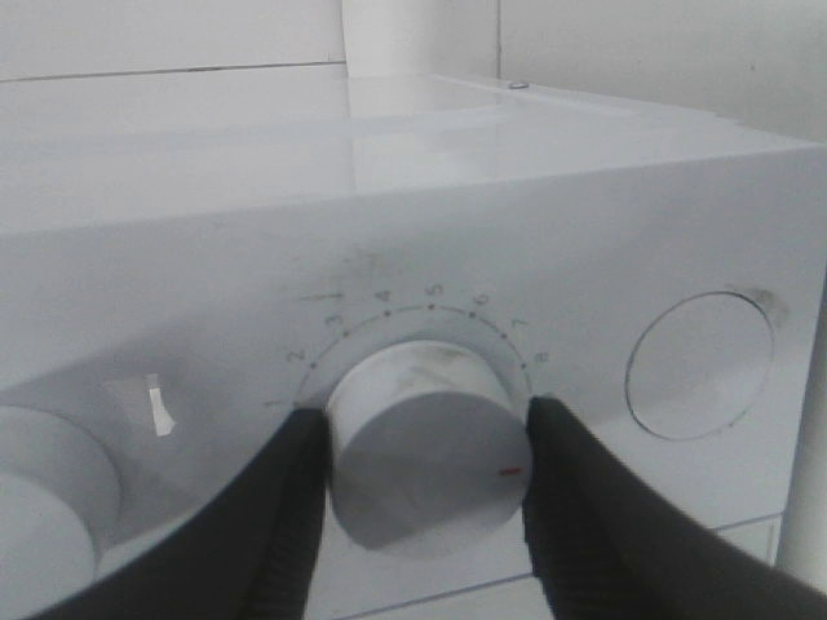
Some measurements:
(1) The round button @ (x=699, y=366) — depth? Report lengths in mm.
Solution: roughly 135mm
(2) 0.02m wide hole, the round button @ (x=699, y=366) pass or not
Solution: no
